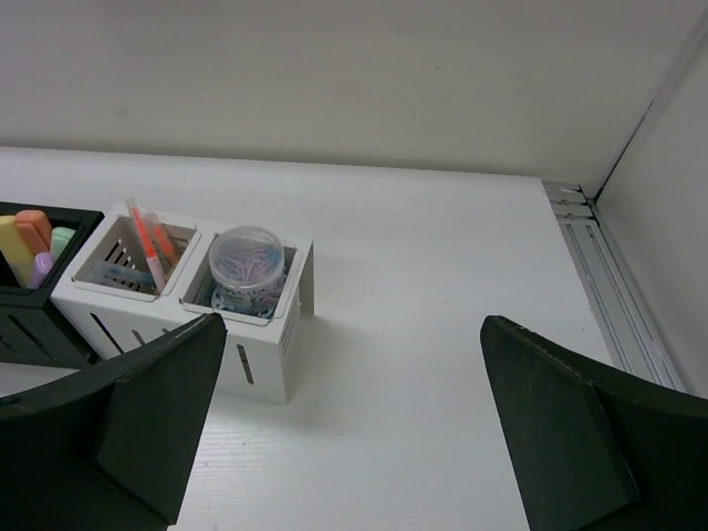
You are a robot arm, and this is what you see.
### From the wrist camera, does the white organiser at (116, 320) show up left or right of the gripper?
Left, no doubt.

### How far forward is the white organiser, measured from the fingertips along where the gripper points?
10.9 cm along the approach axis.

